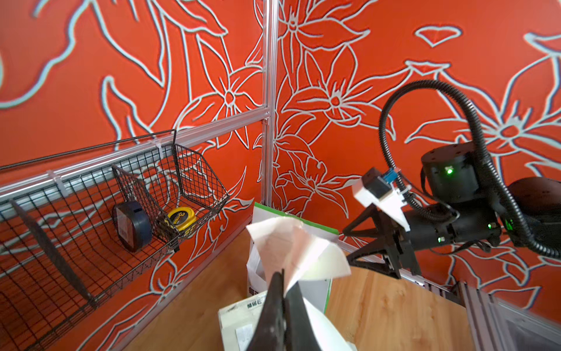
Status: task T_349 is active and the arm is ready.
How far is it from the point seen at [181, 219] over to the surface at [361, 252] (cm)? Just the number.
32.3
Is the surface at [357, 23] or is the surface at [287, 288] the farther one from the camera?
surface at [357, 23]
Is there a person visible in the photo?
No, there is no person in view.
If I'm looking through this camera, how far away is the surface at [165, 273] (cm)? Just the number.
53.2
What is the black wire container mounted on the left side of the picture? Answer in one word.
Basket
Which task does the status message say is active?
T_349
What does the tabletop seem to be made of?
Light-coloured wood
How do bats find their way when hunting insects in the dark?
Many bats use echolocation, making high-pitched calls and listening for the echoes.
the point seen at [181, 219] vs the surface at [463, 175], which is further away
point seen at [181, 219]
